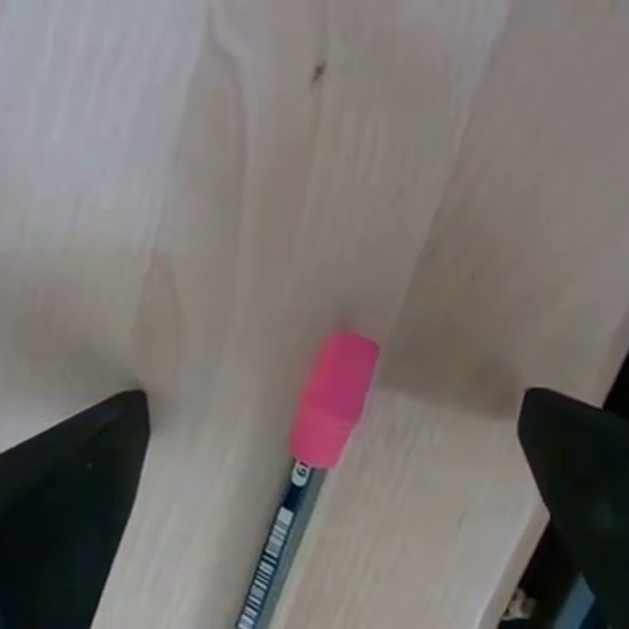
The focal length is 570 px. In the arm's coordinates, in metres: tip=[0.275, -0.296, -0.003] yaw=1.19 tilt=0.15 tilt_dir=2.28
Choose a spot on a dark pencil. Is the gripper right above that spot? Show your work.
Dark pencil: at (285, 523)
Going straight down, the gripper lands at: (328, 419)
Error right in the image: about -0.007 m
Error up in the image: about -0.025 m
Image right, in the arm's axes = (cos(yaw), sin(yaw)) = (cos(1.19), sin(1.19)) = (0.372, 0.928)
Image up, in the arm's axes = (-sin(yaw), cos(yaw)) = (-0.928, 0.372)
Move = error right * image right + error up * image up = -0.007 * (0.372, 0.928) + (-0.025) * (-0.928, 0.372) = (0.021, -0.016) m
New position = tip + move = (0.275, -0.296) + (0.021, -0.016) = (0.296, -0.312) m
Length of the move = sqrt(0.021^2 + (-0.016)^2) = 0.026 m
Lined up (within 0.02 m)? 0.026 >= 0.02, so no
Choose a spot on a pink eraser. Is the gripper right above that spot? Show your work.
Pink eraser: at (336, 397)
Going straight down, the gripper lands at: (328, 419)
Error right in the image: about 0.001 m
Error up in the image: about 0.005 m
Image right, in the arm's axes = (cos(yaw), sin(yaw)) = (cos(1.19), sin(1.19)) = (0.372, 0.928)
Image up, in the arm's axes = (-sin(yaw), cos(yaw)) = (-0.928, 0.372)
Move = error right * image right + error up * image up = 0.001 * (0.372, 0.928) + 0.005 * (-0.928, 0.372) = (-0.004, 0.003) m
New position = tip + move = (0.275, -0.296) + (-0.004, 0.003) = (0.271, -0.293) m
Length of the move = sqrt((-0.004)^2 + 0.003^2) = 0.005 m
Lined up (within 0.02 m)? 0.005 < 0.02, so yes
